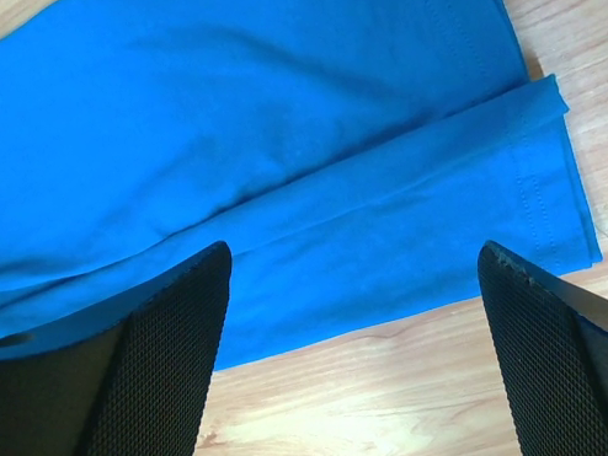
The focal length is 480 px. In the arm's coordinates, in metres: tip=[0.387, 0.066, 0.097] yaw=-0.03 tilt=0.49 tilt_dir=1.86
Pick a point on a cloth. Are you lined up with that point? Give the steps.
Cloth: at (294, 85)
Spot straight below the gripper: (378, 188)
Offset right in the image ≈ -0.039 m
Offset up in the image ≈ 0.040 m
Image right, in the arm's axes = (cos(yaw), sin(yaw)) = (cos(-0.03), sin(-0.03)) = (1.000, -0.030)
Image up, in the arm's axes = (-sin(yaw), cos(yaw)) = (0.030, 1.000)
Move = offset right * image right + offset up * image up = -0.039 * (1.000, -0.030) + 0.040 * (0.030, 1.000) = (-0.038, 0.041) m
Goal = tip + move = (0.387, 0.066) + (-0.038, 0.041) = (0.349, 0.107) m
Distance to move = sqrt((-0.038)^2 + 0.041^2) = 0.056 m
Lined up (within 0.02 m)? 0.056 >= 0.02, so no
